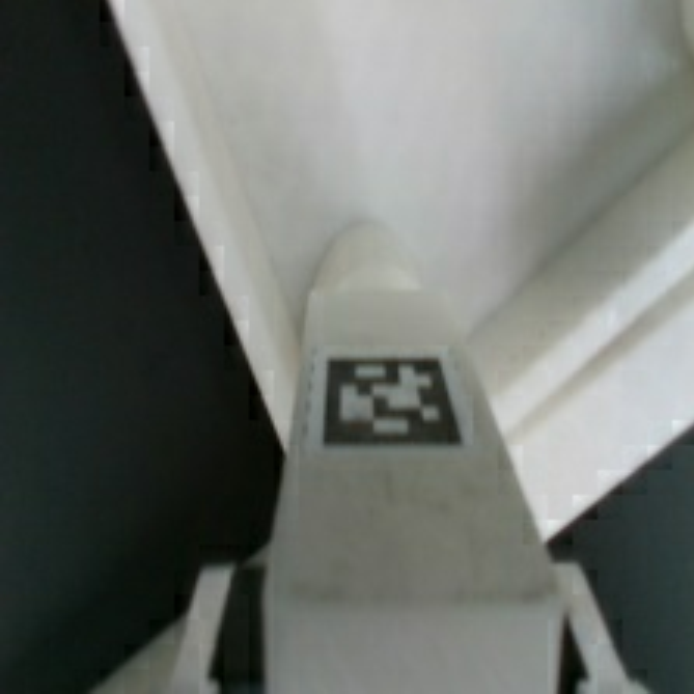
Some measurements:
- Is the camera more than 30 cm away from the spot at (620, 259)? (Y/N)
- N.
